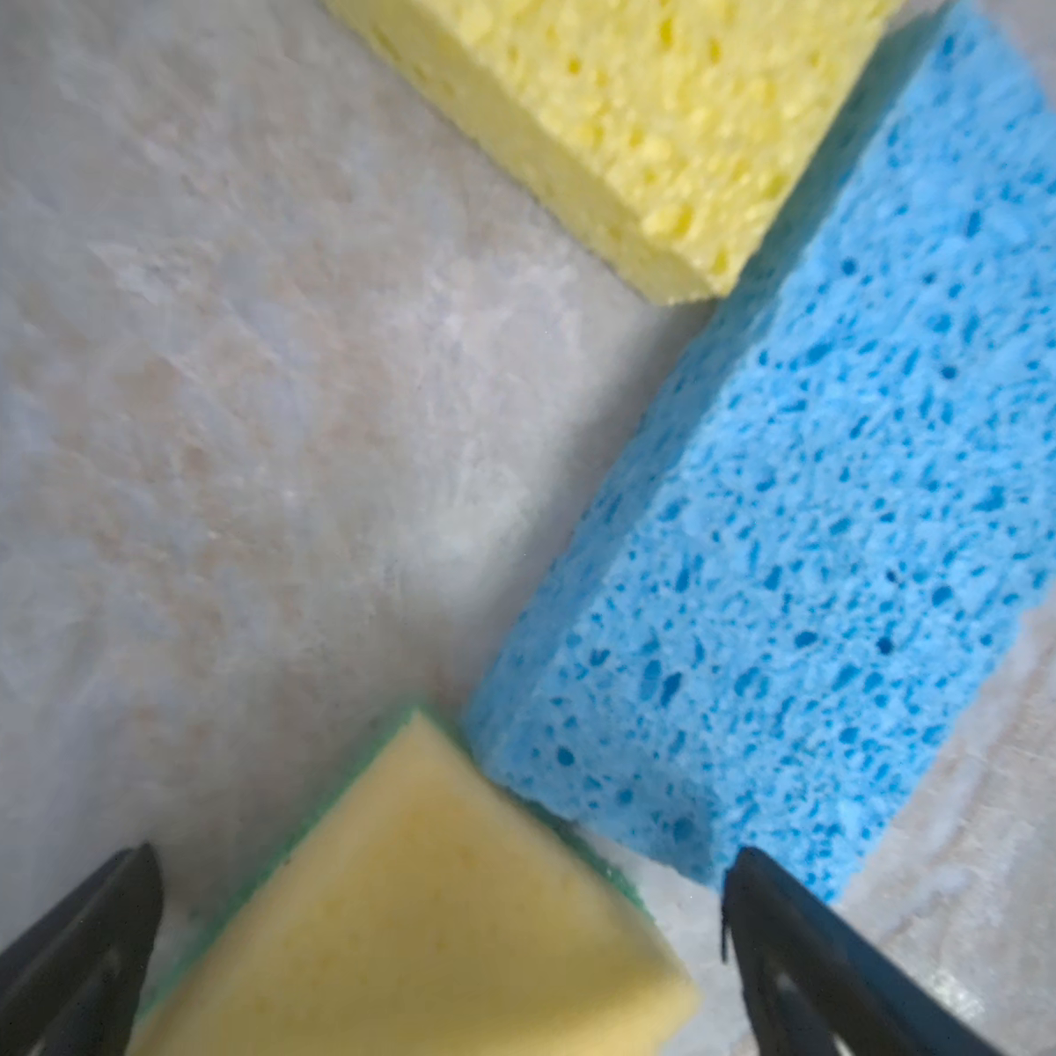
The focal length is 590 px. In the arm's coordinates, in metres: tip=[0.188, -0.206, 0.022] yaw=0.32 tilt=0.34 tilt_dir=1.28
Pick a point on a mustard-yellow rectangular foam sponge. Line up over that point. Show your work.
Mustard-yellow rectangular foam sponge: pixel (402, 943)
Where the gripper would land: (441, 872)
Error right in the picture: about -0.007 m
Error up in the picture: about -0.003 m
Picture right, in the arm's axes = (cos(yaw), sin(yaw)) = (cos(0.32), sin(0.32)) = (0.949, 0.315)
Picture up, in the arm's axes = (-sin(yaw), cos(yaw)) = (-0.315, 0.949)
Move = error right * picture right + error up * picture up = -0.007 * (0.949, 0.315) + (-0.003) * (-0.315, 0.949) = (-0.006, -0.005) m
Target = tip + move = (0.188, -0.206) + (-0.006, -0.005) = (0.182, -0.211) m
Length of the move = sqrt((-0.006)^2 + (-0.005)^2) = 0.008 m
Lined up before moving (within 0.02 m)? 0.008 < 0.02, so yes
